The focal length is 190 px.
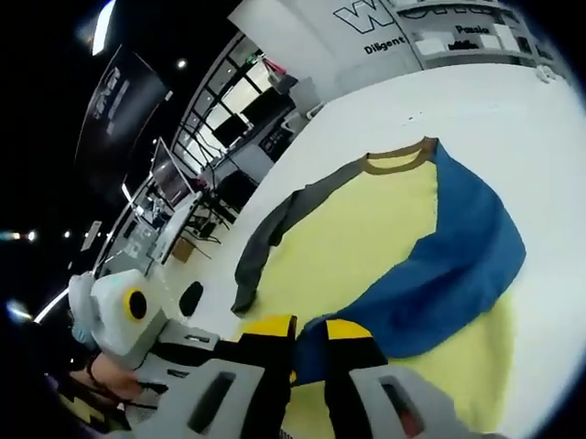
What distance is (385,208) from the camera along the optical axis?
242 millimetres

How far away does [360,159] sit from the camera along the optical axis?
1.149ft

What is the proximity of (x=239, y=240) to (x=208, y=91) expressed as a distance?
4548mm

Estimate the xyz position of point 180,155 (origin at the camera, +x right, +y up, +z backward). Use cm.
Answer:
(-385.7, 226.3, -483.3)

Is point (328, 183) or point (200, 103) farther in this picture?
point (200, 103)

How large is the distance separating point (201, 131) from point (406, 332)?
5.642 metres

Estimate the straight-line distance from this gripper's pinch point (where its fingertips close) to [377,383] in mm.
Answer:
81

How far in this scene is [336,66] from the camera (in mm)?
1709

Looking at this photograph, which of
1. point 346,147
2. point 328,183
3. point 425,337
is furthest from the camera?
point 346,147

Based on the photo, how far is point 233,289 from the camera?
343mm

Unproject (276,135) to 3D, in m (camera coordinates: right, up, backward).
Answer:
(-0.321, 1.095, -2.086)

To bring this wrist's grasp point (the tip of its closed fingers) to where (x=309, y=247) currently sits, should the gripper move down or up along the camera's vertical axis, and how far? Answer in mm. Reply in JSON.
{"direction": "up", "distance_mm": 26}

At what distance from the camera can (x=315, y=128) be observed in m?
0.683

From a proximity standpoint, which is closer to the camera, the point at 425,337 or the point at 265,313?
the point at 425,337

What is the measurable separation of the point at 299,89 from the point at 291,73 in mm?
449

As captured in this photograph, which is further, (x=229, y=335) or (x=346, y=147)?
(x=346, y=147)

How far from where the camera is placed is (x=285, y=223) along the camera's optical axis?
37.1cm

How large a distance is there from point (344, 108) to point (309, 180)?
469 mm

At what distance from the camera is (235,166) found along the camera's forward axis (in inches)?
89.62

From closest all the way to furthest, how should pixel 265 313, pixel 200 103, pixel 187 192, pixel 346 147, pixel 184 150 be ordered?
pixel 265 313 < pixel 346 147 < pixel 187 192 < pixel 200 103 < pixel 184 150

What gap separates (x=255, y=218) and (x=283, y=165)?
0.234 m

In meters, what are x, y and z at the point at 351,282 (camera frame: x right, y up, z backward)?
(0.053, -0.062, -0.209)

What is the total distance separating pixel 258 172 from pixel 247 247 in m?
2.047

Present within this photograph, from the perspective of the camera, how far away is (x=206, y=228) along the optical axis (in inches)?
130.53

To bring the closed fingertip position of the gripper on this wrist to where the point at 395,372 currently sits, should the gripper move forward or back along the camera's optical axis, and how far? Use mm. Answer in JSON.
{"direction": "back", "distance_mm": 77}

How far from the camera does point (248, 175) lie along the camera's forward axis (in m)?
2.338

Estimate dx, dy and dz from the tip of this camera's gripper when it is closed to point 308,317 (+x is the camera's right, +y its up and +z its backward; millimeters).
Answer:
(-7, -51, -83)
